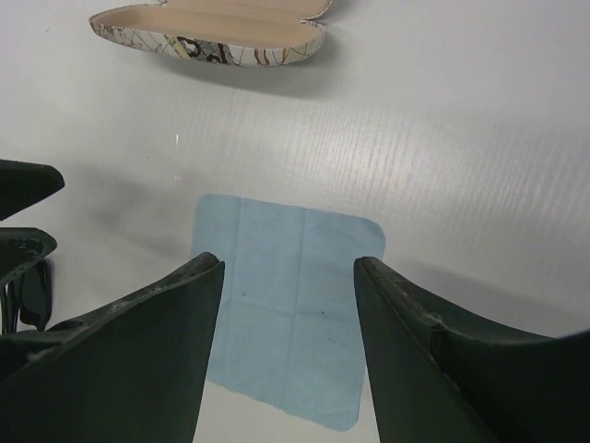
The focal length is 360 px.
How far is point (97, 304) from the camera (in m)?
0.308
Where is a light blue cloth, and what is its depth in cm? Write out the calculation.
Pixel: (288, 351)
Opposite edges: (263, 400), (293, 207)
Apparent span = √((293 − 263)² + (400 − 207)²) = 195 px
Real span ≈ 13.4 cm
Depth = focal length × real span ÷ apparent span = 360 × 13.4 ÷ 195 = 24.7 cm
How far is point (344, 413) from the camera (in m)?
0.225
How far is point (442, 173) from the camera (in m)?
0.200
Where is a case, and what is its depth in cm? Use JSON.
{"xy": [238, 32], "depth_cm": 24.6}
